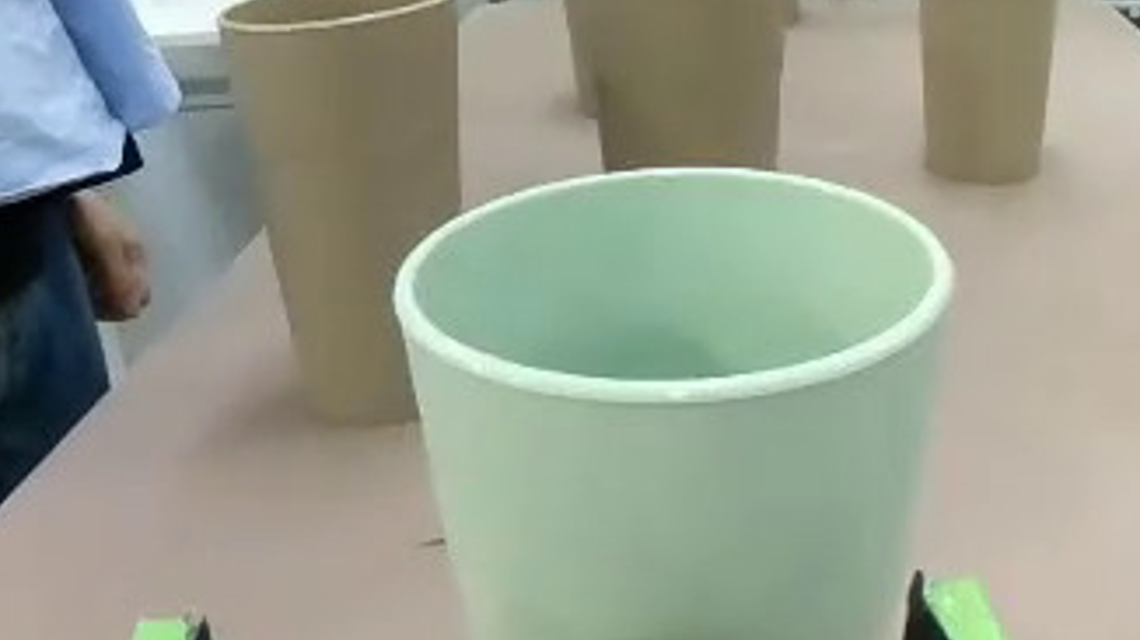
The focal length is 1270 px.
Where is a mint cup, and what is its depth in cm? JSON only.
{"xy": [676, 578], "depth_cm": 17.0}
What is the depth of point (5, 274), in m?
0.675
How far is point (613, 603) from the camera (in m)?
0.175
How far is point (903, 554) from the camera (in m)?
0.191
